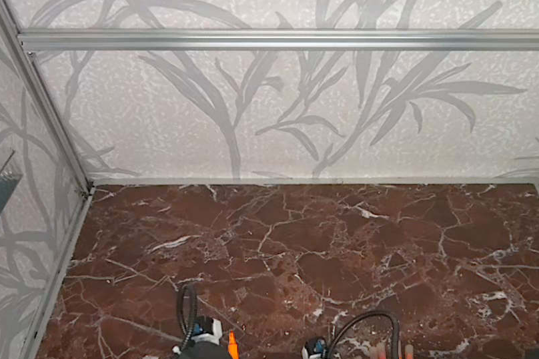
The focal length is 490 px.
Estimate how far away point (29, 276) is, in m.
1.045
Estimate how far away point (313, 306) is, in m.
1.015
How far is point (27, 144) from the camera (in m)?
1.044
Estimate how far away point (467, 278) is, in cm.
106.2
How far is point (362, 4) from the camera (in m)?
0.939
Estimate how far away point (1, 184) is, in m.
0.744
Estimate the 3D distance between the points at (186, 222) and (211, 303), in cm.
23.7
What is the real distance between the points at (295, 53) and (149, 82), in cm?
32.4
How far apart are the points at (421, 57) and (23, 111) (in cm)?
84.0
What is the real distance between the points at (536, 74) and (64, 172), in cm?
110.6
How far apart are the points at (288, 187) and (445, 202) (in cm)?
39.1
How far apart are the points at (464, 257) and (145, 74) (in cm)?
80.2
